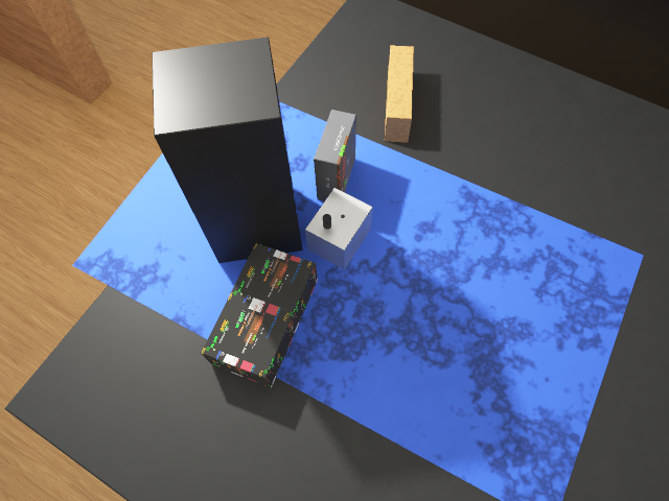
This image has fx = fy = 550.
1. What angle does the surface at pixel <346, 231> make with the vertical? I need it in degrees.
90
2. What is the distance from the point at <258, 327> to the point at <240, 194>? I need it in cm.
14.4
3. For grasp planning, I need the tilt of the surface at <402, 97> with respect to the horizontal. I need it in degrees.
0
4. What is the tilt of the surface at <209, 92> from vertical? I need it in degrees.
90
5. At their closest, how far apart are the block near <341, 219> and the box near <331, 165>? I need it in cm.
0.9
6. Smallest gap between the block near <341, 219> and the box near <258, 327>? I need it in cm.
2.8
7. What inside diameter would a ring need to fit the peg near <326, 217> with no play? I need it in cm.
1.0
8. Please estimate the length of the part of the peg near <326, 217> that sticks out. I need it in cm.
1.8
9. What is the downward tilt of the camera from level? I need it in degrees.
65
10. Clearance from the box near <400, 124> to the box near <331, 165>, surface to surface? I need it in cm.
4.9
